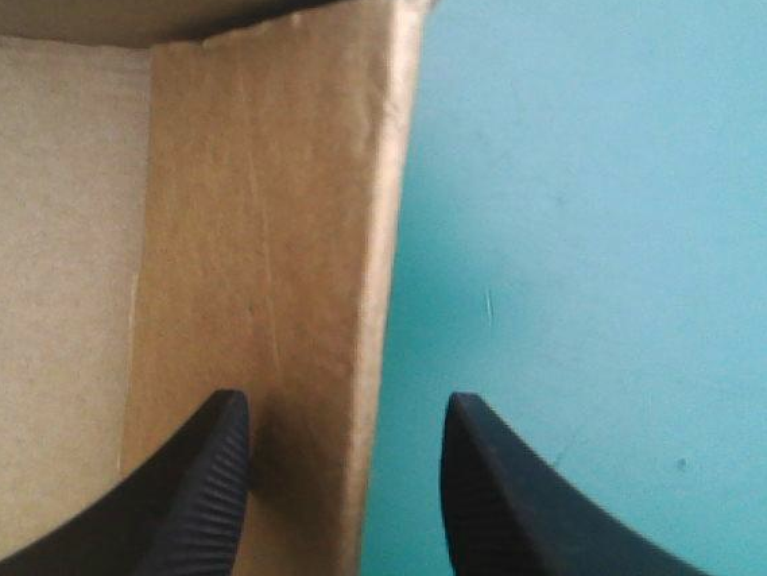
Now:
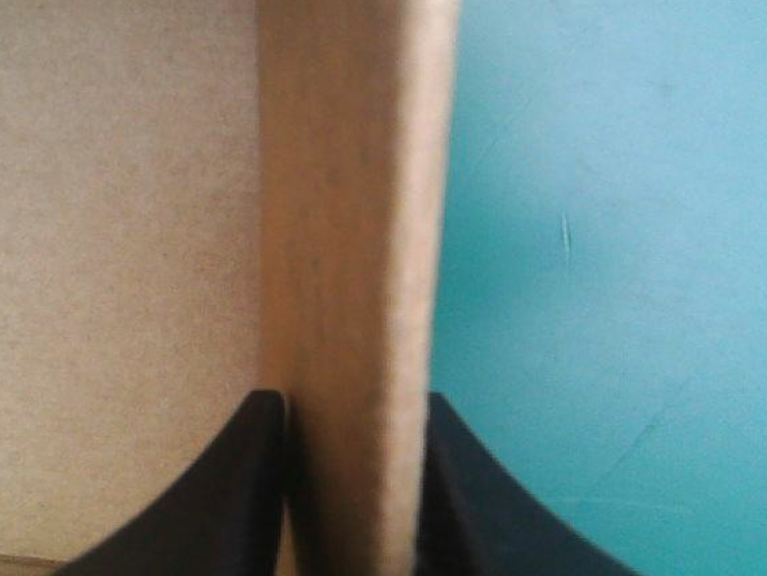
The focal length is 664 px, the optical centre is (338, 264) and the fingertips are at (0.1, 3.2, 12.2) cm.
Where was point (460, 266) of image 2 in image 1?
[402, 328]
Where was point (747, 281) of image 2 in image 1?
[625, 346]
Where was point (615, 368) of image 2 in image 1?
[527, 413]
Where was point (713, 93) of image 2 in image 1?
[598, 208]
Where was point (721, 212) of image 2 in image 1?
[605, 294]
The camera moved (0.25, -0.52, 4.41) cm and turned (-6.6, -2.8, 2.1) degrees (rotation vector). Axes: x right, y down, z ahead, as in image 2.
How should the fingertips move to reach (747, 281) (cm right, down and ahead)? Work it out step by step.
Same point in image 1: (625, 346)
Lens distortion: small
Corrected for the turn = (625, 346) rotated by (6.6, 2.8, -2.1) degrees = (664, 259)
Parallax in x = 664 − 747 = -83 px
Pixels from centre = 664 − 338 = 326 px
Depth = (focal length × move right − pixels from centre × move ahead) / parallax = (664 × 0.25 − 326 × 4.41) / (-83) = (166 − 1437.66) / (-83) = -1271.66 / (-83) = 15.3 cm
Right of the camera = (x − centre x) × depth / focal length = (747 − 338) × 15.3 / 664 = 9.4 cm
Down from the camera = (y − centre y) × depth / focal length = (281 − 264) × 15.3 / 664 = 0.4 cm
From the fingertips = (right, down, depth) − fingertips = (9.4, 0.4, 15.3) − (0.1, 3.2, 12.2) = (9.3, -2.8, 3.1) cm
Between the fingers? no
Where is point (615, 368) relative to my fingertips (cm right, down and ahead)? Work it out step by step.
Same point in image 1: (527, 413)
Lens distortion: small
Corrected for the turn = (527, 413) rotated by (6.6, 2.8, -2.1) degrees = (563, 328)
Parallax in x = 563 − 615 = -52 px
Pixels from centre = 563 − 338 = 225 px
Depth = (focal length × move right − pixels from centre × move ahead) / parallax = (664 × 0.25 − 225 × 4.41) / (-52) = (166 − 992.25) / (-52) = -826.25 / (-52) = 15.9 cm
Right of the camera = (x − centre x) × depth / focal length = (615 − 338) × 15.9 / 664 = 6.6 cm
Down from the camera = (y − centre y) × depth / focal length = (368 − 264) × 15.9 / 664 = 2.5 cm
From the fingertips = (right, down, depth) − fingertips = (6.6, 2.5, 15.9) − (0.1, 3.2, 12.2) = (6.5, -0.7, 3.7) cm
Between the fingers? no
